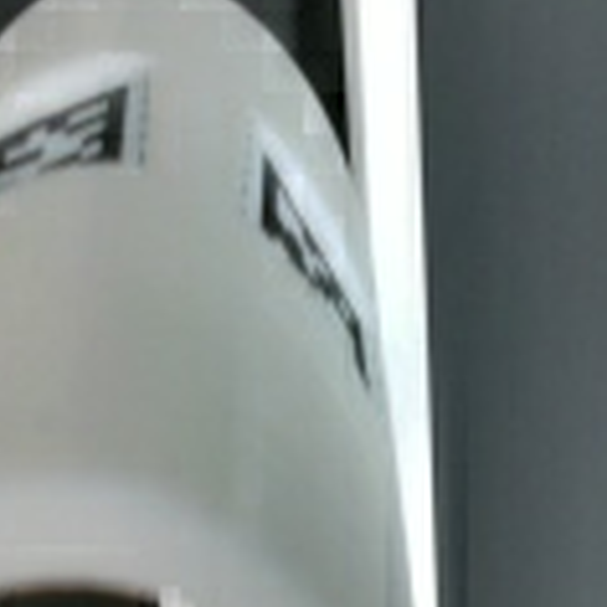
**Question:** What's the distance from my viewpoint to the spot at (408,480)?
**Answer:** 30.7 cm

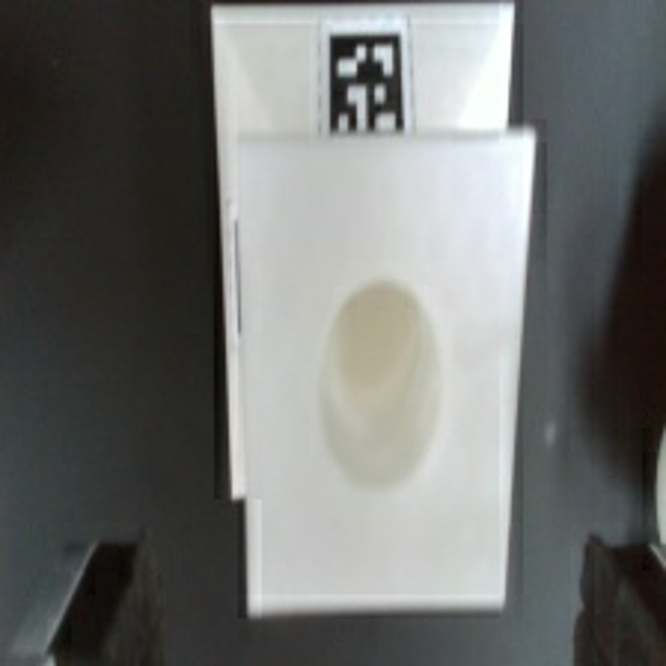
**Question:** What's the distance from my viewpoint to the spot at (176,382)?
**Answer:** 16.3 cm

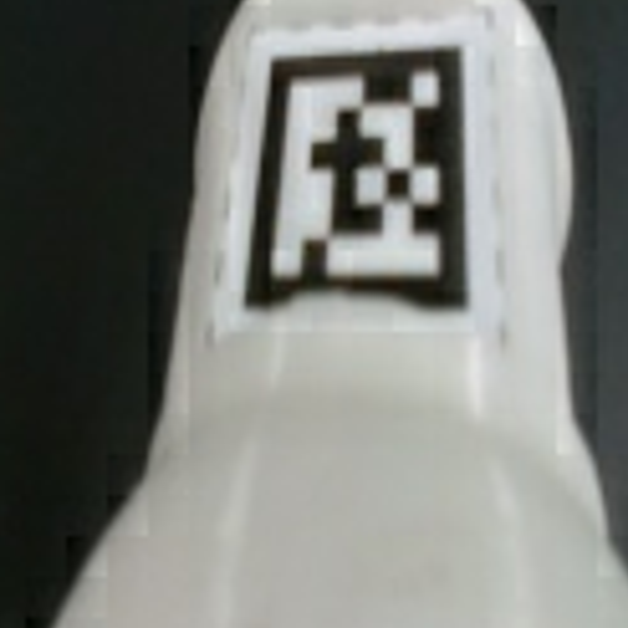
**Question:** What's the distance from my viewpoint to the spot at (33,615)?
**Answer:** 18.2 cm

